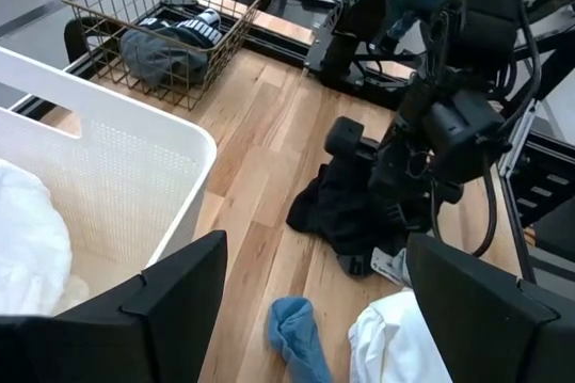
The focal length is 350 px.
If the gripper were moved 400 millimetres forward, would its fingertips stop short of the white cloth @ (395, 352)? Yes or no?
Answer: No.
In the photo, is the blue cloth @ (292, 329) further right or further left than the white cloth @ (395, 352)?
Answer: Left.
